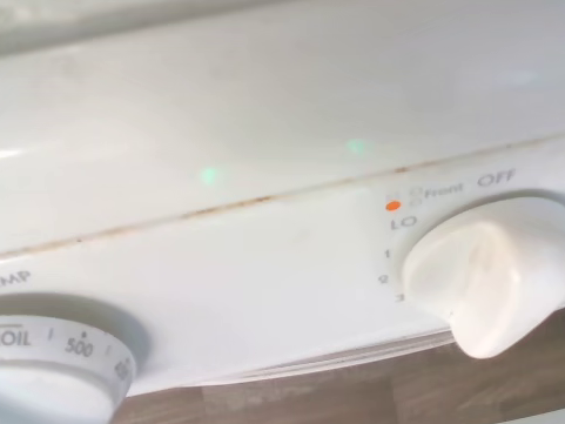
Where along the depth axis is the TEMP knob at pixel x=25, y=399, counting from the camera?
Roughly 173 mm.
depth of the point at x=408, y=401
Roughly 1048 mm.
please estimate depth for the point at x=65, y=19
Roughly 156 mm.
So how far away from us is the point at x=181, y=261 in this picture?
Roughly 175 mm.
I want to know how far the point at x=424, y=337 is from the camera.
Roughly 237 mm.
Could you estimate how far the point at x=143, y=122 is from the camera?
Roughly 144 mm.
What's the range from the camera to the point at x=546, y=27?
Roughly 143 mm.
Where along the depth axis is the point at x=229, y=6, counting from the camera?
Roughly 154 mm.
